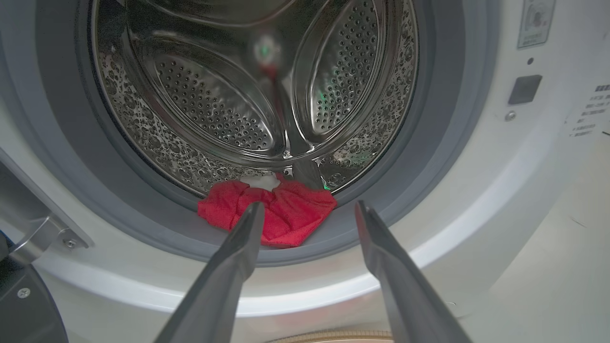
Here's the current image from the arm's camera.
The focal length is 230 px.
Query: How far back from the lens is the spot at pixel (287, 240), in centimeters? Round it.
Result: 26 cm, roughly.
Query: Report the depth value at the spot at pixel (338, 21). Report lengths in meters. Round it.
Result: Estimated at 0.42 m.
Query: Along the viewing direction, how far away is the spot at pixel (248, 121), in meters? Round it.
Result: Looks like 0.52 m.
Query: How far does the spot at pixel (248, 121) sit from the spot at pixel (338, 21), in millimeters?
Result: Roughly 266 mm.
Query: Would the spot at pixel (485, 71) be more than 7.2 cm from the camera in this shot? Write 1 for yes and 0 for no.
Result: 1
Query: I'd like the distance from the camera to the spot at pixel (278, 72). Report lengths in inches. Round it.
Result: The camera is 18 in from the spot at pixel (278, 72).
